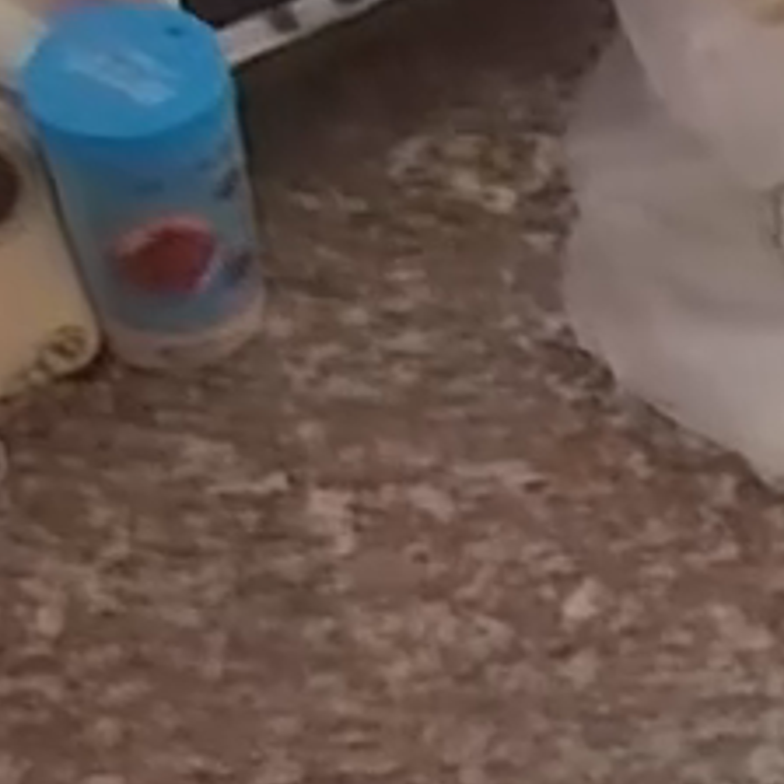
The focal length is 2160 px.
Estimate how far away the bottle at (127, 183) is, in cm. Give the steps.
Endpoints: (94, 3), (214, 354)
Actual span ≈ 9.7 cm
Apparent span = √((214 - 94)² + (354 - 3)²) = 371 px
Depth = focal length · actual span / apparent span = 2160 · 9.7 / 371 = 56.5 cm
